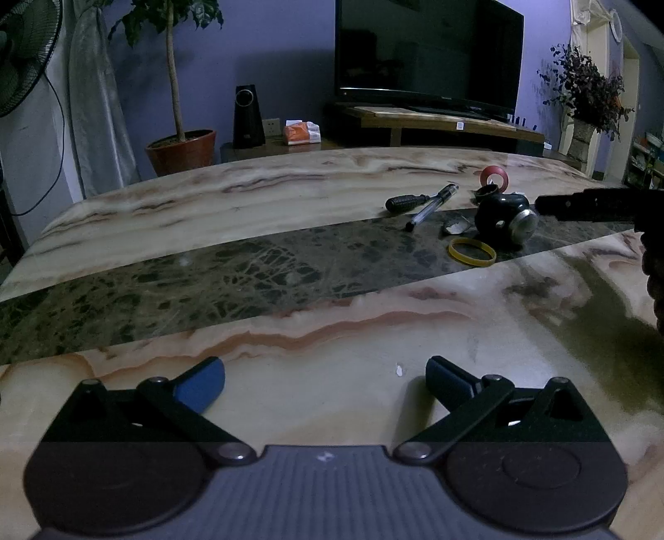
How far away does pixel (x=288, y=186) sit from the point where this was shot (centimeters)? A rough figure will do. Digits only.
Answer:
37
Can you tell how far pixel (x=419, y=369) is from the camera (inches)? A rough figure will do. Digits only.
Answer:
6
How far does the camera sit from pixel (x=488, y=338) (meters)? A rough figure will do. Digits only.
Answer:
0.17
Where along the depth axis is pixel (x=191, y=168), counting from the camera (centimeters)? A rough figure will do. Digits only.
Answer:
86
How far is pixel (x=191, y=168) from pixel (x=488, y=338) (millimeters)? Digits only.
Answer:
965
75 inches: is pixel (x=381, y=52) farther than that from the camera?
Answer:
No
